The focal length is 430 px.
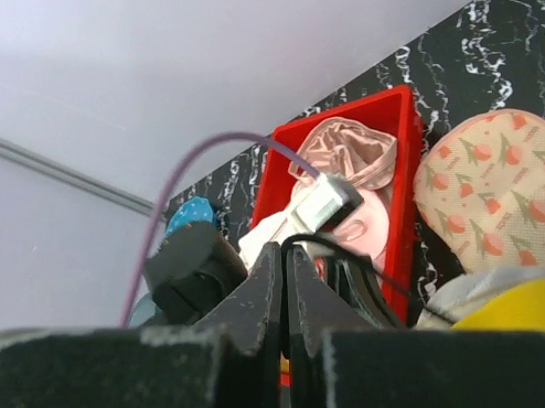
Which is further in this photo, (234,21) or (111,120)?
(111,120)

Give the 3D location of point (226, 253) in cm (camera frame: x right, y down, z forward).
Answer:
(-3.4, 3.7, 32.8)

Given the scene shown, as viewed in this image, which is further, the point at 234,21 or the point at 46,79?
the point at 46,79

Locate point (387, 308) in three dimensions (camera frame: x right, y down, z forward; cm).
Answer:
(8.9, 8.0, 33.0)

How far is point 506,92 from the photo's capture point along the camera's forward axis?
586mm

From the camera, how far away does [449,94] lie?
2.155ft

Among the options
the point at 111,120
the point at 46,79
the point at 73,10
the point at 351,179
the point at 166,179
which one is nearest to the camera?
the point at 351,179

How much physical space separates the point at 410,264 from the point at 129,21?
23.28 inches

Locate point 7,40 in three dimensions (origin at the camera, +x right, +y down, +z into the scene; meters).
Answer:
(-0.452, -0.279, 0.742)

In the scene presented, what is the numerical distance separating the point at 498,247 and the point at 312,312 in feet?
1.565

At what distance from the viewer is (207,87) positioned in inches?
33.48

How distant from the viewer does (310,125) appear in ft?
2.489

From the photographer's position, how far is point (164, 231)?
117.5 cm

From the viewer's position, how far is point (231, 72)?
0.819 metres

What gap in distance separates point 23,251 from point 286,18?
2.369 ft

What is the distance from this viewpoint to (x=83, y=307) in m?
0.979

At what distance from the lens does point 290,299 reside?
0.097 meters

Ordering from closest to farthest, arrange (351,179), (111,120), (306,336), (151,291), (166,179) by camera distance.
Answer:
1. (306,336)
2. (151,291)
3. (351,179)
4. (111,120)
5. (166,179)

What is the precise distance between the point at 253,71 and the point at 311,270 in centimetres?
75.4

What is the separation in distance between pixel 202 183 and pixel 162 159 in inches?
4.65

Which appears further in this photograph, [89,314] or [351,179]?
[89,314]

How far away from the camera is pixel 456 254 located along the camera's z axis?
530 mm

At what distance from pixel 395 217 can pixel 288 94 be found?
0.422m
